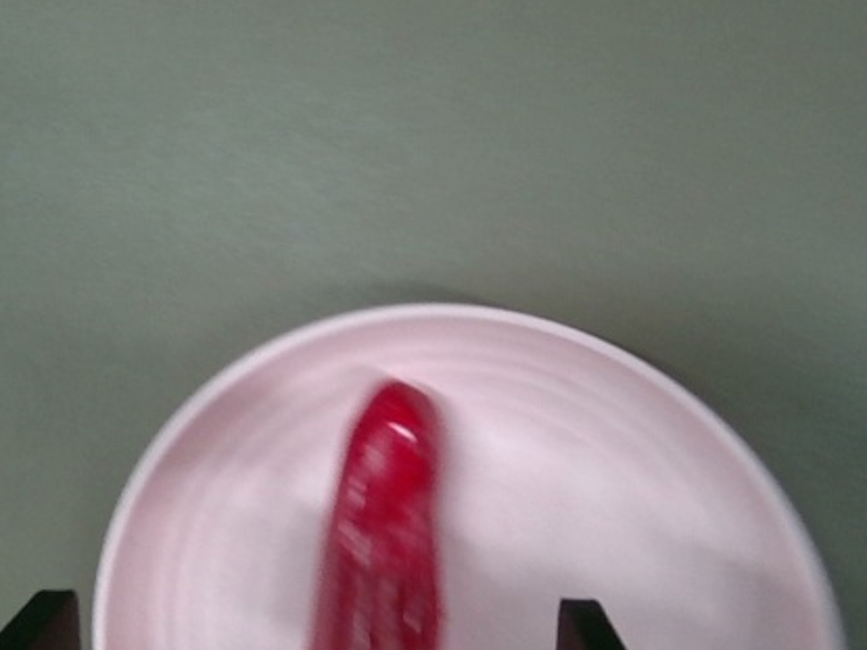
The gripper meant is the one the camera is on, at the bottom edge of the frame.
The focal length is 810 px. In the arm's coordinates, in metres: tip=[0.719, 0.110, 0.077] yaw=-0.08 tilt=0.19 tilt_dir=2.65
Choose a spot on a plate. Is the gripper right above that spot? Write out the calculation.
Plate: at (644, 517)
Going straight down, the gripper lands at: (365, 569)
Error right in the image ≈ 0.073 m
Error up in the image ≈ 0.012 m
Image right, in the arm's axes = (cos(yaw), sin(yaw)) = (cos(-0.08), sin(-0.08)) = (0.997, -0.080)
Image up, in the arm's axes = (-sin(yaw), cos(yaw)) = (0.080, 0.997)
Move = error right × image right + error up × image up = 0.073 × (0.997, -0.080) + 0.012 × (0.080, 0.997) = (0.074, 0.006) m
Target = tip + move = (0.719, 0.110) + (0.074, 0.006) = (0.793, 0.116) m
Length of the move = √(0.074² + 0.006²) = 0.074 m
Lined up (within 0.02 m)? 0.074 ≥ 0.02, so no
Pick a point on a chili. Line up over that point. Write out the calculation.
Chili: at (368, 632)
Going straight down, the gripper lands at: (365, 569)
Error right in the image ≈ 0.000 m
Error up in the image ≈ -0.017 m
Image right, in the arm's axes = (cos(yaw), sin(yaw)) = (cos(-0.08), sin(-0.08)) = (0.997, -0.080)
Image up, in the arm's axes = (-sin(yaw), cos(yaw)) = (0.080, 0.997)
Move = error right × image right + error up × image up = 0.000 × (0.997, -0.080) + (-0.017) × (0.080, 0.997) = (-0.001, -0.017) m
Target = tip + move = (0.719, 0.110) + (-0.001, -0.017) = (0.718, 0.093) m
Length of the move = √((-0.001)² + (-0.017)²) = 0.017 m
Lined up to begin with (within 0.02 m)? 0.017 < 0.02, so yes
